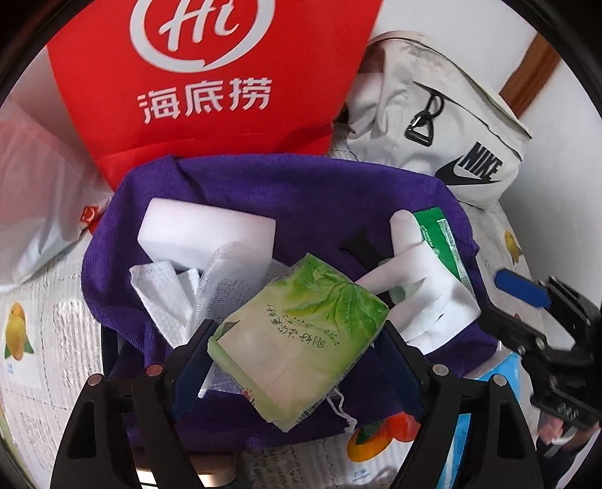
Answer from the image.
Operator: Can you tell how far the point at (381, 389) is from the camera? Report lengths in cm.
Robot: 14 centimeters
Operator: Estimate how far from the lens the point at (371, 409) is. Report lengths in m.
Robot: 0.12 meters
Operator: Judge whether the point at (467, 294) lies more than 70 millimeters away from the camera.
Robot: yes
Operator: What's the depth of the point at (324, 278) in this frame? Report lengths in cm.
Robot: 11 centimeters
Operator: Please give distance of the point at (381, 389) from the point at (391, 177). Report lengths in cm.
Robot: 20 centimeters
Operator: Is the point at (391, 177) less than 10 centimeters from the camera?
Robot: no
